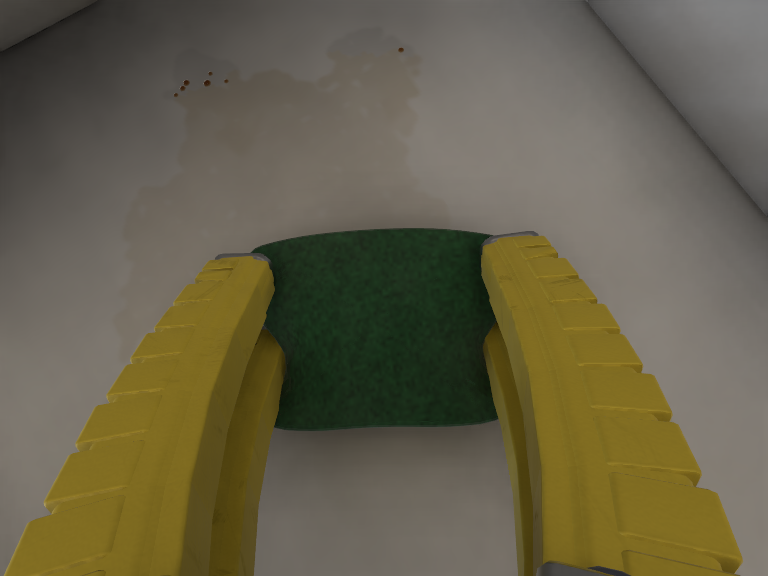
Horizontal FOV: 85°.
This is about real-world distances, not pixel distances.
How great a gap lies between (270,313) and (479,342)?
0.236 ft

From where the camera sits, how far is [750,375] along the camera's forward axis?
15.9cm

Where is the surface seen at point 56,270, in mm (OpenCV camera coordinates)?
(-144, -8, 185)

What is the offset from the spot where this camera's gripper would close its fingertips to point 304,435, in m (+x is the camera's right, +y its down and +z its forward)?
(-0.030, 0.051, 0.018)

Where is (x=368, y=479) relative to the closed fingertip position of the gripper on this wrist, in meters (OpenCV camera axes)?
(-0.004, 0.067, 0.013)

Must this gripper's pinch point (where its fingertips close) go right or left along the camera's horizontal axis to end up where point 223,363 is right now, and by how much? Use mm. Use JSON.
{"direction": "left", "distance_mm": 35}

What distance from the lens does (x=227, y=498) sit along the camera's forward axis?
0.099 meters

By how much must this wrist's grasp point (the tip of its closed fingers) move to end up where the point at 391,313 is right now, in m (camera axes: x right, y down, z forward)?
(0.004, 0.002, -0.008)

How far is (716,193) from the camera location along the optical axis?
0.173 meters

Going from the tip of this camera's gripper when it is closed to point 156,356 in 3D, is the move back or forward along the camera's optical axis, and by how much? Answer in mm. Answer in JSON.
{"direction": "back", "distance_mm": 50}

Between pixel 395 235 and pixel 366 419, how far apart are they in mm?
61

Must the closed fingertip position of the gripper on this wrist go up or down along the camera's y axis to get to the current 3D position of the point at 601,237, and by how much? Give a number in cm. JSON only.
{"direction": "up", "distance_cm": 2.7}

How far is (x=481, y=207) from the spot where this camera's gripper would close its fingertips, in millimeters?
67

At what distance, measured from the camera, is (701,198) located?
17.3 centimetres

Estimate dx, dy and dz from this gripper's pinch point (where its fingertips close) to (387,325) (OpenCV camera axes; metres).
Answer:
(0.003, 0.006, -0.008)

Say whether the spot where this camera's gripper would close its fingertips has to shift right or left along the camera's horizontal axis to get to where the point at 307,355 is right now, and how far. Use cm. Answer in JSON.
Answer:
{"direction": "left", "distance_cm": 2.4}

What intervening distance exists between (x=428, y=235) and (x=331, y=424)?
0.229ft

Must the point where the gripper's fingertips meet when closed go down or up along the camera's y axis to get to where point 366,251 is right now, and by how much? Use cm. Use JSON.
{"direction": "up", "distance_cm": 1.9}

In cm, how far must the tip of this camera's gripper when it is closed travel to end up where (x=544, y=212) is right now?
8.4

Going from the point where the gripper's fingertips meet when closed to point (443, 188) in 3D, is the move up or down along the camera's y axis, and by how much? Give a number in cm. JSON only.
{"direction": "up", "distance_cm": 4.9}
